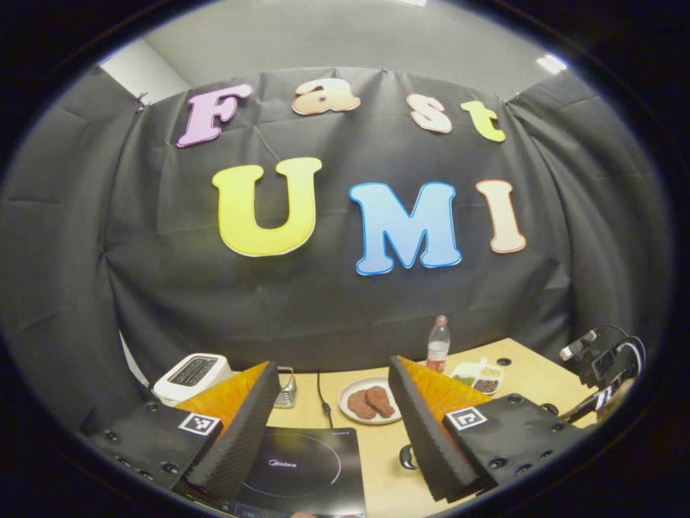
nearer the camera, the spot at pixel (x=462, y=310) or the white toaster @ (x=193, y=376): The white toaster @ (x=193, y=376)
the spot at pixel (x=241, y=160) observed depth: 0.686 m
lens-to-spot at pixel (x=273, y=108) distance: 0.719 m
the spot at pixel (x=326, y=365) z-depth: 0.725 m
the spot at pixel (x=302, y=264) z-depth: 0.682 m
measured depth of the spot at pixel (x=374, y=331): 0.731 m
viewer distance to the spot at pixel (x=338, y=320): 0.712 m
